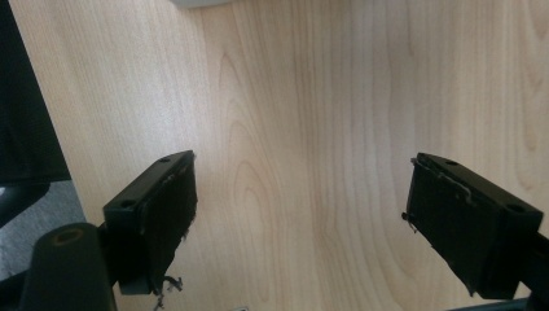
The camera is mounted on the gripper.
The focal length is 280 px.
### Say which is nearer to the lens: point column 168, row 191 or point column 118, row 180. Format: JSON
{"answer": "point column 168, row 191"}

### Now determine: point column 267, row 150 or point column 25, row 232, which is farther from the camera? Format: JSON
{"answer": "point column 25, row 232"}

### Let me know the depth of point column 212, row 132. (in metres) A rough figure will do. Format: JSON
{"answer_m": 0.20}

